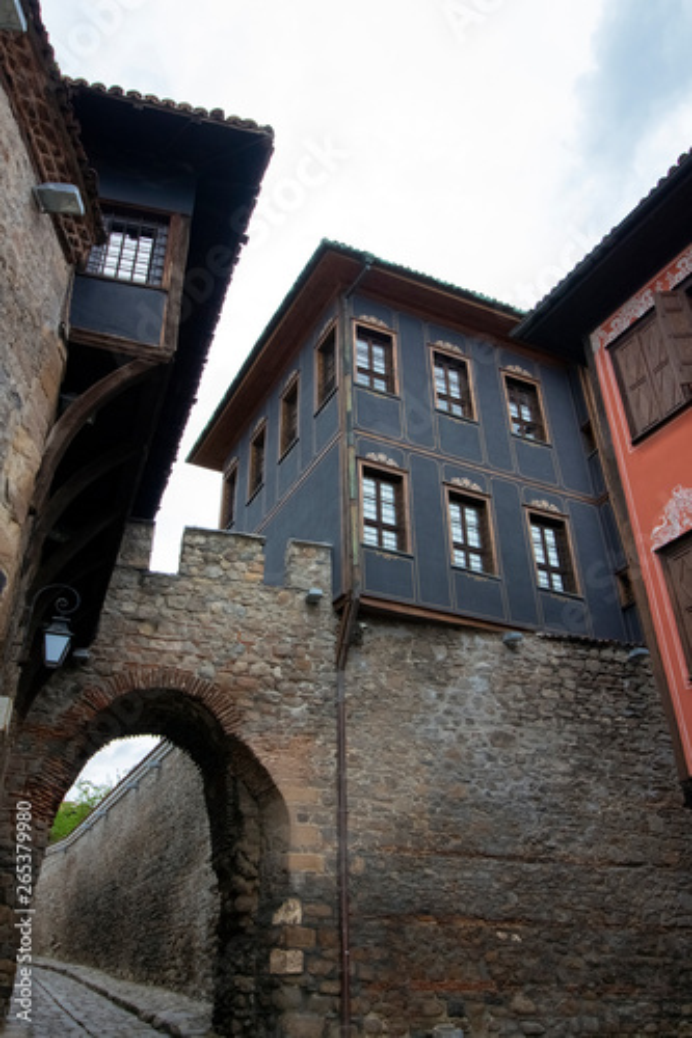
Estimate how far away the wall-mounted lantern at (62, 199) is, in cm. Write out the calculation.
Endpoints: (33, 196), (83, 201)
Actual size ~ 32.1 cm
Apparent size = sqrt((83 - 33)**2 + (201 - 196)**2) = 50 px
Focal length ~ 830 px
Depth = focal length * actual size / apparent size = 830 * 32.1 / 50 = 532.9 cm
